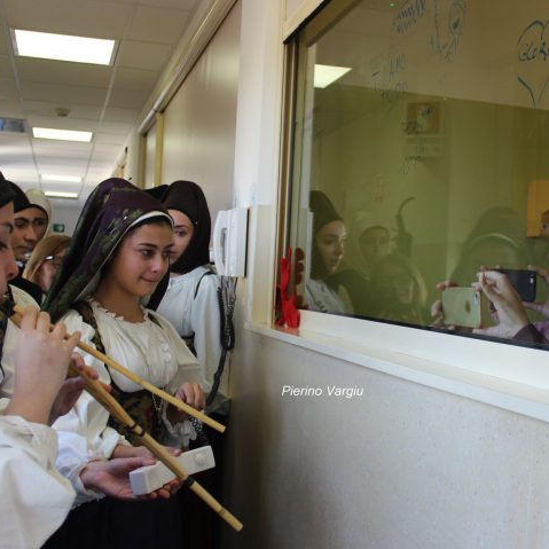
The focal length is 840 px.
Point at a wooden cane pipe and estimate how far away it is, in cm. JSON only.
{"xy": [146, 440], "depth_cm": 113.1}
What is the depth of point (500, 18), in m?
1.227
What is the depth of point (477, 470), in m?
0.986
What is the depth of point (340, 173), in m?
1.663
